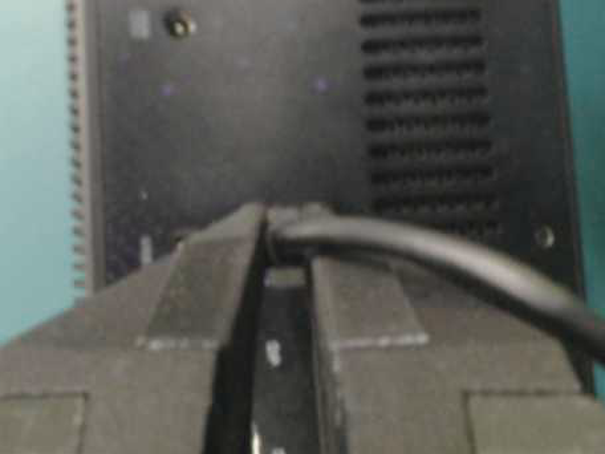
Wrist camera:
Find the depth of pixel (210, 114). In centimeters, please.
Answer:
20.3 centimeters.
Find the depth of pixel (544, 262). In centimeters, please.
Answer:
20.4 centimeters.
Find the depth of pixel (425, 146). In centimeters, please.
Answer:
20.6 centimeters.
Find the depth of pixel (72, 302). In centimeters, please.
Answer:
37.4 centimeters.
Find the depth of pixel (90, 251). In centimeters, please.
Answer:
20.0 centimeters.
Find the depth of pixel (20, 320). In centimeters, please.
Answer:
37.2 centimeters.
